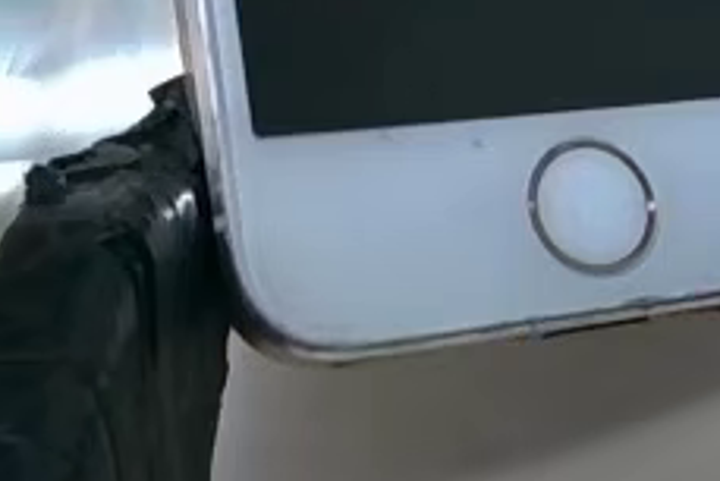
### With the camera held level facing north, which way from centre lies the slim white smartphone, west or east?
A) west
B) east
B

### With the camera turning leftward, would whatever is at the centre of the current view leave the shot later or earlier than the slim white smartphone?
A) later
B) earlier
A

